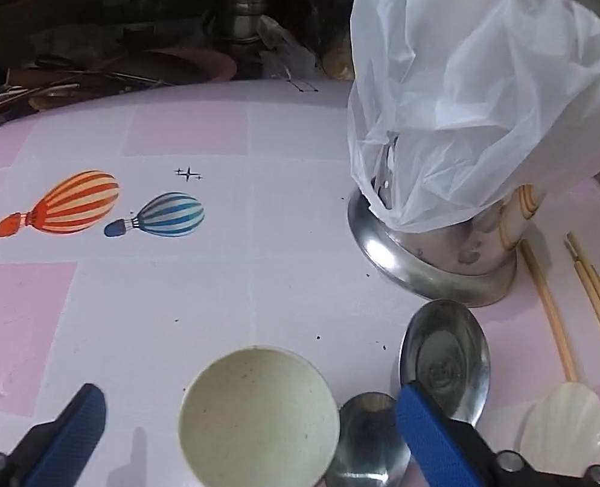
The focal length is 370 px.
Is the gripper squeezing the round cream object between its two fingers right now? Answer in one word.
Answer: No
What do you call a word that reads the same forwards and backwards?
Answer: A palindrome
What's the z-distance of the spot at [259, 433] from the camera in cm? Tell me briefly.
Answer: Its depth is about 11.7 centimeters.
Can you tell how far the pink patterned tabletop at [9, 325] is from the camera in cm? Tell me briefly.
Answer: Maybe 15.0 centimeters.
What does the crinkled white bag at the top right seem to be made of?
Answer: It seems to be made of thin plastic.
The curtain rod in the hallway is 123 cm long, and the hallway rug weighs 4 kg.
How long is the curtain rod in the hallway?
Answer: The curtain rod in the hallway is 123 cm long.
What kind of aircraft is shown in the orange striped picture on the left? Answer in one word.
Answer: Balloon
